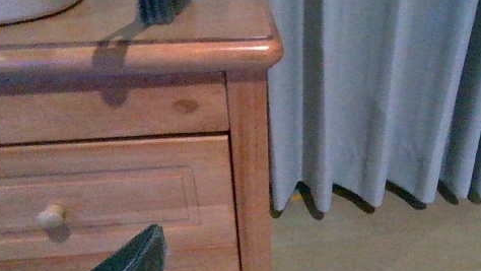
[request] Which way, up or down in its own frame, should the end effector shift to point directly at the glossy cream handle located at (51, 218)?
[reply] down
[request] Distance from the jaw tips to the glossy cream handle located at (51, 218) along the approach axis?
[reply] approximately 21.4 cm
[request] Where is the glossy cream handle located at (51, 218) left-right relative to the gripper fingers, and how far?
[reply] left 23.3 cm
